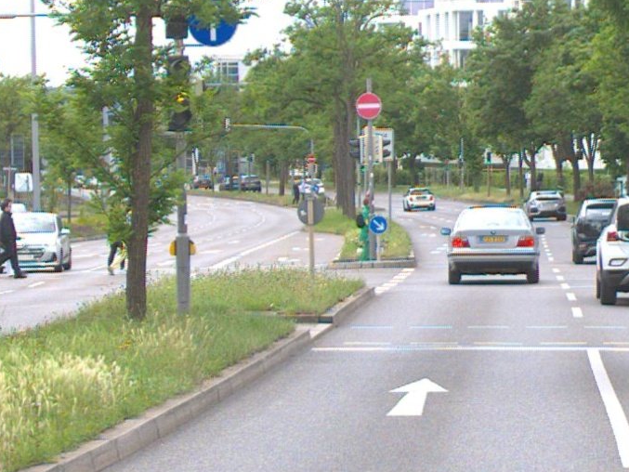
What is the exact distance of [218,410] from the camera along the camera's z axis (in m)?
22.4

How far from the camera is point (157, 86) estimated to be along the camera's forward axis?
102 ft

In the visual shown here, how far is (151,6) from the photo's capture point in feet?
96.1

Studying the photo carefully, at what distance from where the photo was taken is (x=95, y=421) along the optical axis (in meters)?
19.0

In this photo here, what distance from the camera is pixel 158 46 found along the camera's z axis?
31.5 meters

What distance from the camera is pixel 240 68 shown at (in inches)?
1251

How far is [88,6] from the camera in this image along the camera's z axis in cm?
2967
